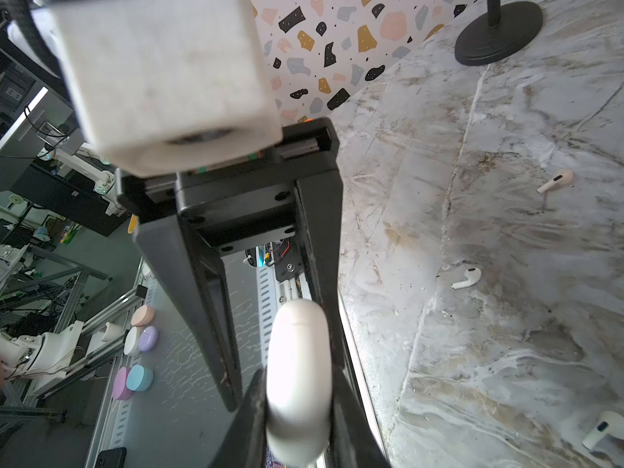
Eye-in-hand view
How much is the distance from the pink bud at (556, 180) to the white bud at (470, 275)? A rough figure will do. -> About 13 cm
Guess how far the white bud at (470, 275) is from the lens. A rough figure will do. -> About 30 cm
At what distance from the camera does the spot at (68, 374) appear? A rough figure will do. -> About 66 cm
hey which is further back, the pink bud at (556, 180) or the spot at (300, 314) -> The pink bud at (556, 180)
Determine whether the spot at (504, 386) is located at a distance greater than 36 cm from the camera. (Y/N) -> N
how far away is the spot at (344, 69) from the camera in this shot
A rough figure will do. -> About 62 cm
